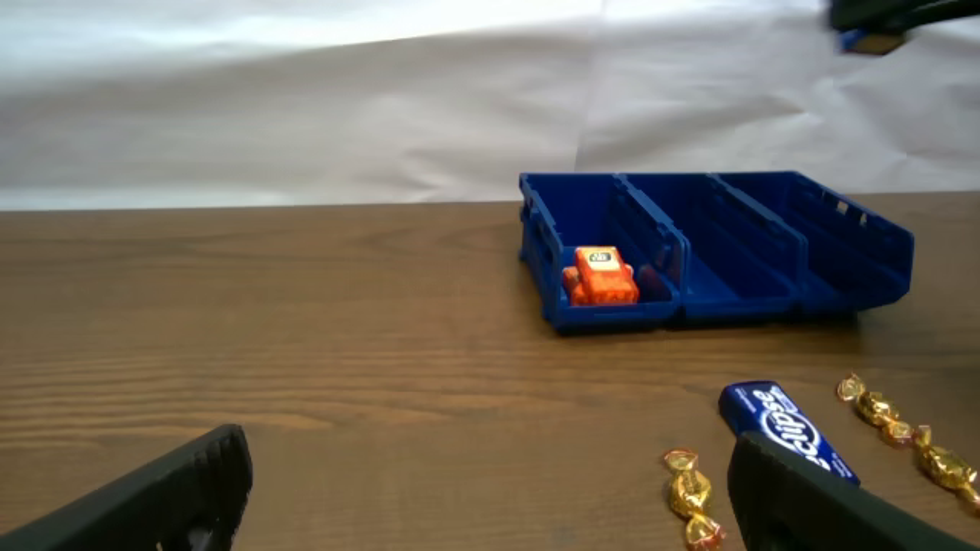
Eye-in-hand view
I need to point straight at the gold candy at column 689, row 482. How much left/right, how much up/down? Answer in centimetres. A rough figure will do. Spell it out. eleven centimetres to the right / fifteen centimetres down
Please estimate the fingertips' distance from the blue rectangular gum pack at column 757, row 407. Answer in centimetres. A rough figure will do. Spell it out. twenty-eight centimetres
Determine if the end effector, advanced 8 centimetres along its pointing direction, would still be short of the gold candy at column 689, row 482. yes
